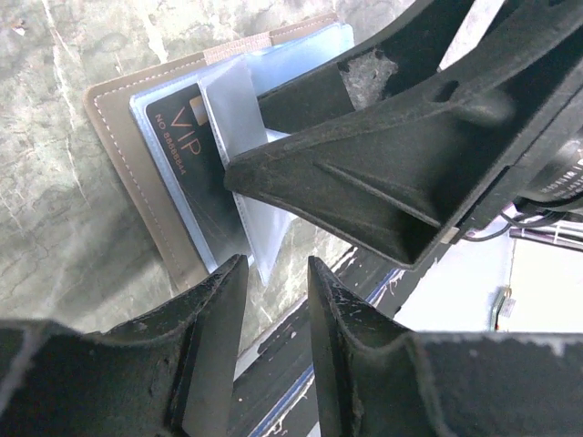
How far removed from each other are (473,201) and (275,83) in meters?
0.12

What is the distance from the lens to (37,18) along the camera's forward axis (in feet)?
0.38

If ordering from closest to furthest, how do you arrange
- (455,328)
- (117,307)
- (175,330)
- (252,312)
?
(175,330), (117,307), (252,312), (455,328)

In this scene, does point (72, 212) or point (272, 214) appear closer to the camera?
point (72, 212)

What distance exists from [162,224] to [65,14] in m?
0.09

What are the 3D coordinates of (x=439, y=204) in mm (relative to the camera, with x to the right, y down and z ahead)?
(52, -6, 125)

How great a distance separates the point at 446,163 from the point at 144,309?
142mm

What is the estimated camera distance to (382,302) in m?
0.33

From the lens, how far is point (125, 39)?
5.34 inches

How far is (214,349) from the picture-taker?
0.298 ft

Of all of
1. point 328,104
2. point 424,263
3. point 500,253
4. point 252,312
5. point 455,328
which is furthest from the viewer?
point 500,253

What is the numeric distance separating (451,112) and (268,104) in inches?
3.88

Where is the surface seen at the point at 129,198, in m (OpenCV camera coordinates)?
(-0.068, -0.010, 0.149)

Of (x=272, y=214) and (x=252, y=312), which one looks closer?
(x=272, y=214)

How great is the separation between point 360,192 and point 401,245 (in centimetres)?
2.7

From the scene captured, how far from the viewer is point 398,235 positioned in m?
0.14

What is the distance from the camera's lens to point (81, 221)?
0.14 m

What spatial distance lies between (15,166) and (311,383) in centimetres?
23.5

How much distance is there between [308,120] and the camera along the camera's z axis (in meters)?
0.18

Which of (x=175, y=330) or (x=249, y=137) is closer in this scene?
(x=175, y=330)

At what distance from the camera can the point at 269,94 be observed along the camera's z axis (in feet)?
0.58

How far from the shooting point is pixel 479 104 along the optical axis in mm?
99

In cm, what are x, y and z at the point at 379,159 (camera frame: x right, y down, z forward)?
(3.0, -2.1, 12.1)
